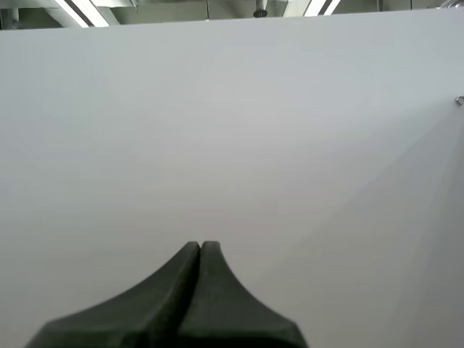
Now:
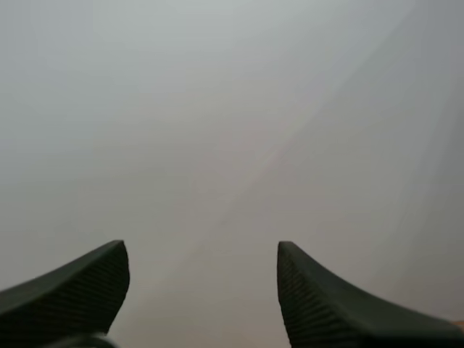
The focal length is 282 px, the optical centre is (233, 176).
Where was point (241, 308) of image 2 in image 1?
out of view
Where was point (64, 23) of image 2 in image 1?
[140, 137]
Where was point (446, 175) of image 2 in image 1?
[424, 298]
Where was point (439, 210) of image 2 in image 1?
[421, 332]
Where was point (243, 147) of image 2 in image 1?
[251, 246]
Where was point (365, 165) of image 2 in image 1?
[352, 278]
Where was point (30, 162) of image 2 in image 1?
[81, 228]
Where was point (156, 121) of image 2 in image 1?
[187, 214]
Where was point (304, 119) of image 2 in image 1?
[303, 231]
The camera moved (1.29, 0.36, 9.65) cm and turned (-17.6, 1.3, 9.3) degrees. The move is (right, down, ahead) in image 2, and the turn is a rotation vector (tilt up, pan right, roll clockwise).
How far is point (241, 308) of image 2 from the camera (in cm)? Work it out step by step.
Same point in image 1: out of view, so can't triangulate
Depth by eye ≈ 46.6 cm
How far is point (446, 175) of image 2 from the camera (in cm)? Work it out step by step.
Same point in image 1: (424, 298)
Lens distortion: small
With the camera's turn undone = (424, 298) rotated by (17.6, -1.3, -9.3) degrees = (412, 175)
Shift in x = 412 − 446 = -34 px
Pixels from centre = 412 − 233 = 179 px
Depth = (focal length × move right − pixels from centre × move ahead) / shift = (282 × 1.29 − 179 × 9.65) / (-34) = (363.78 − 1727.35) / (-34) = -1363.57 / (-34) = 40.1 cm
